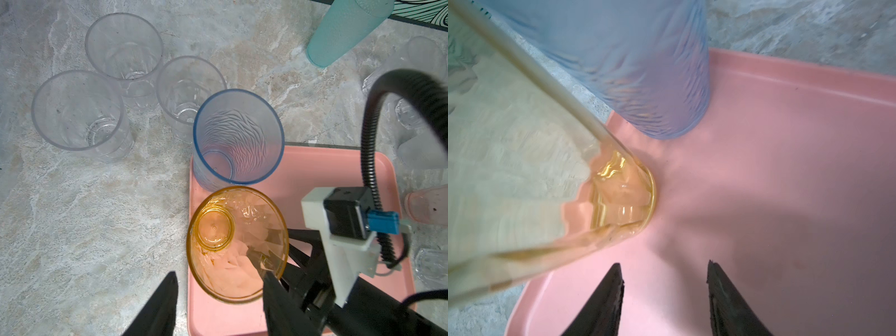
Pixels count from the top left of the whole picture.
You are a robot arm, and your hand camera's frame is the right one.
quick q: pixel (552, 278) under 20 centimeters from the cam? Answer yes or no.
Yes
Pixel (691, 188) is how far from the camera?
13.5 centimeters
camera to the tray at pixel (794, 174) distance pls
12.2 centimeters
